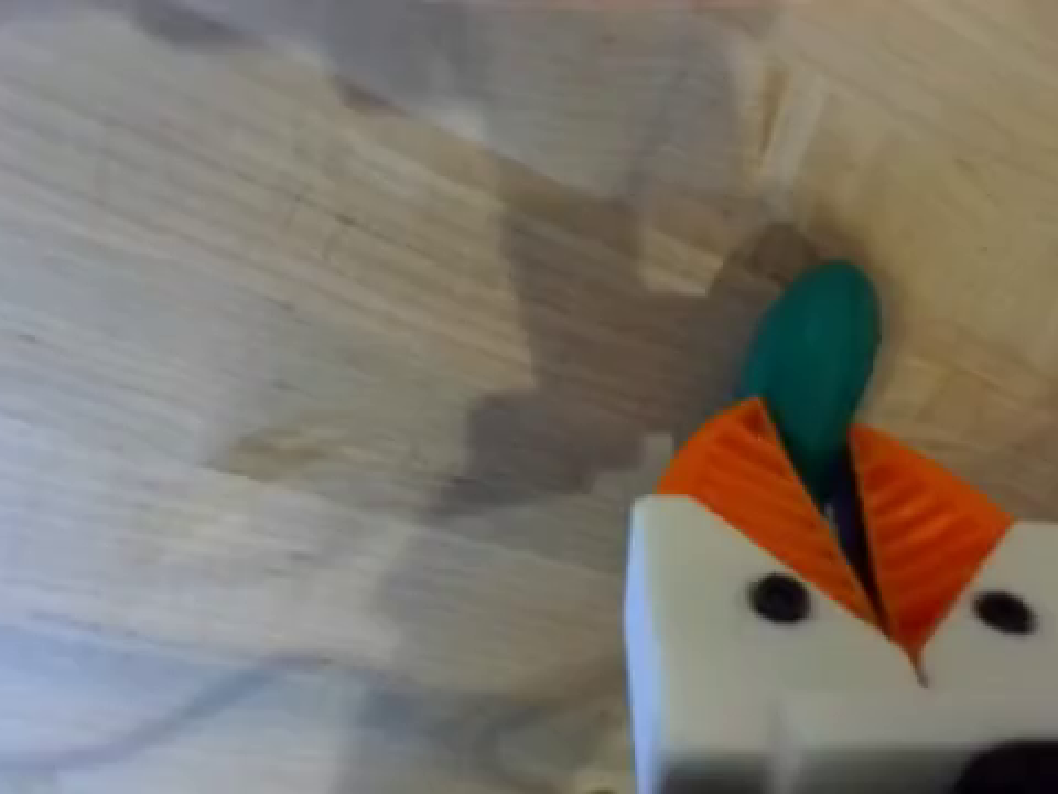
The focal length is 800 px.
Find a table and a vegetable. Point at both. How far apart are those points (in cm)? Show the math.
Table: at (243, 331), depth ≈ 17.7 cm
Vegetable: at (814, 369), depth ≈ 19.5 cm
Difference in the image plane ≈ 13.1 cm
Depth difference = 19.5 - 17.7 = 1.8 cm
Total distance = √(difference in the image plane² + depth difference²) = √(13.1² + 1.8²) = 13.2 cm
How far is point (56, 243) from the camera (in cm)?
16.1
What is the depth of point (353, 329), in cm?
18.3
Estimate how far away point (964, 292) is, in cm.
22.6
